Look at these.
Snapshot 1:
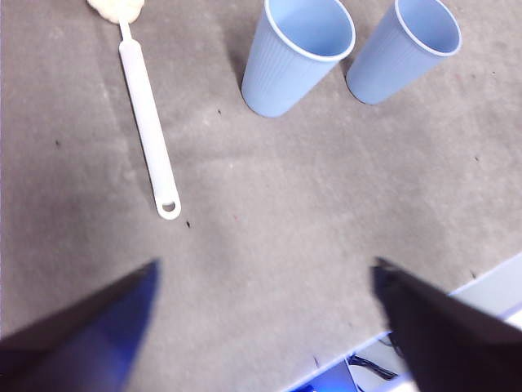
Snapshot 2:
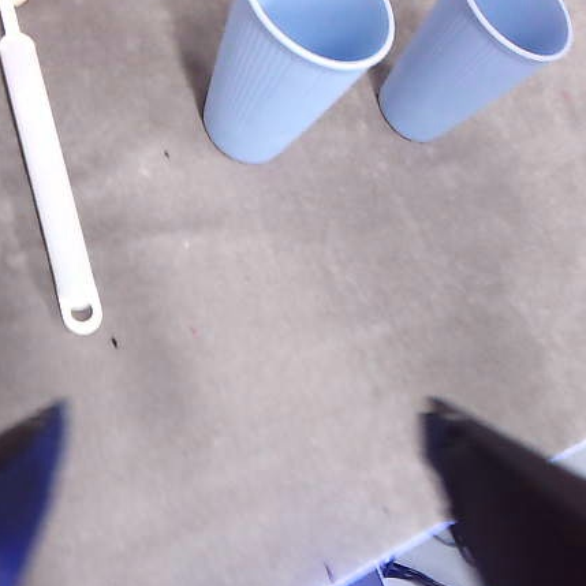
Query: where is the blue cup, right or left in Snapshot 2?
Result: Right
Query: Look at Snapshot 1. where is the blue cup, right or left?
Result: Right
